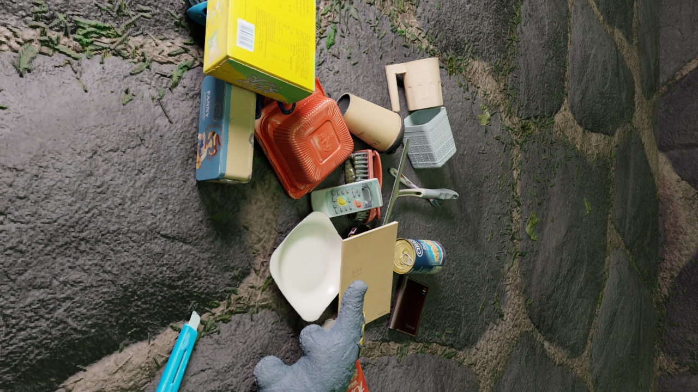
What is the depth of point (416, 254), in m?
1.05
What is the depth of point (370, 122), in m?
0.95
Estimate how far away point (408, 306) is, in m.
1.10
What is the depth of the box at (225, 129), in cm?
77.9
